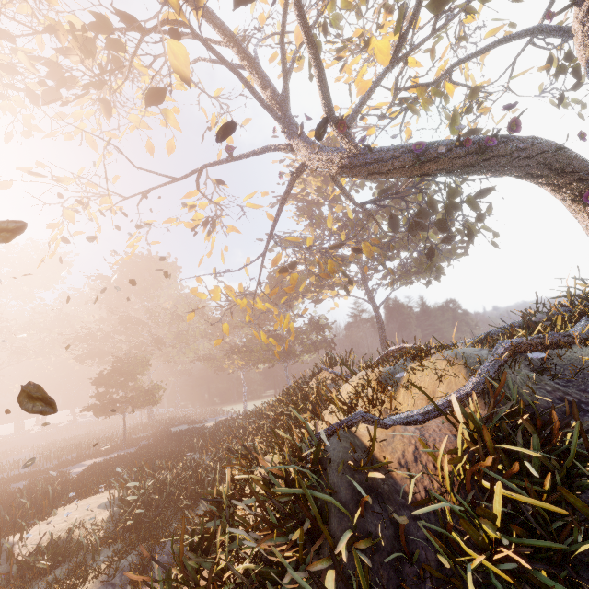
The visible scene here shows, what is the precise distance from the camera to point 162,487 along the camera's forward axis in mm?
13156

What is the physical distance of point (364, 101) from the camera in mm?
10328

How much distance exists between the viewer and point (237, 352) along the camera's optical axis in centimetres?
4306

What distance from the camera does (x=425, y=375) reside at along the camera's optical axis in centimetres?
694

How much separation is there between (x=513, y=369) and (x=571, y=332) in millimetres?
2318

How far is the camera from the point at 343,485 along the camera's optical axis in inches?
151

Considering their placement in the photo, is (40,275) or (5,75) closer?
(5,75)

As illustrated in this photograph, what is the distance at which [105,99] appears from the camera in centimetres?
1288

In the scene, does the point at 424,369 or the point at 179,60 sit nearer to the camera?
the point at 424,369

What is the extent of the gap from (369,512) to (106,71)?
48.9 ft

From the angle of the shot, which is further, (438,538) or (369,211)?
(369,211)

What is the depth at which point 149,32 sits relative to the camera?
32.9ft

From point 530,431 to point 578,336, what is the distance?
10.1ft

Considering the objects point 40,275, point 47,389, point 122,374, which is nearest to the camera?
point 122,374

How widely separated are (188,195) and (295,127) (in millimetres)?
6532

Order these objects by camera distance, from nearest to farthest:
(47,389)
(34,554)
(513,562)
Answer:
(513,562), (34,554), (47,389)

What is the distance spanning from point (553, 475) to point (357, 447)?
104 inches

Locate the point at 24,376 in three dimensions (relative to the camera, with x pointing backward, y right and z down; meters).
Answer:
(-62.47, -57.30, 17.47)

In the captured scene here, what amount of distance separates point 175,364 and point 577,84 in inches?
2780

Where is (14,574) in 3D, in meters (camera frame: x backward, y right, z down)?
(-9.61, -9.14, 9.14)

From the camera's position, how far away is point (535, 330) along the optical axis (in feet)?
26.6

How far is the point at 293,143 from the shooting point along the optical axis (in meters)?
10.8

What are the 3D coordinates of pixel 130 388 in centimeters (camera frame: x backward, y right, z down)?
(-3316, -1849, 1062)
